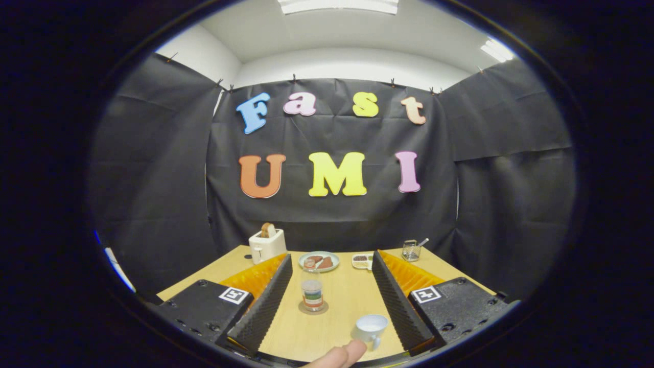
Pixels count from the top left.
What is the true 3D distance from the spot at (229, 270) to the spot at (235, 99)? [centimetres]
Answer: 138.7 cm
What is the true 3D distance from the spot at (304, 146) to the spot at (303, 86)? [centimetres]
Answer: 59.4 cm
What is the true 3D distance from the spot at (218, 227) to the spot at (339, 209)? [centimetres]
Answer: 85.3 cm
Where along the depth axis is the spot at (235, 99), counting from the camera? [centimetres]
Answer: 100.6 cm
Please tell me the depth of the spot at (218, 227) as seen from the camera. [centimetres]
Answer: 94.9 cm
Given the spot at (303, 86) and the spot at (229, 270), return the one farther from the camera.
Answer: the spot at (303, 86)
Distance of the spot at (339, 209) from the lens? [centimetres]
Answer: 98.5 cm
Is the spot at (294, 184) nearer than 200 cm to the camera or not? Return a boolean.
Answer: true
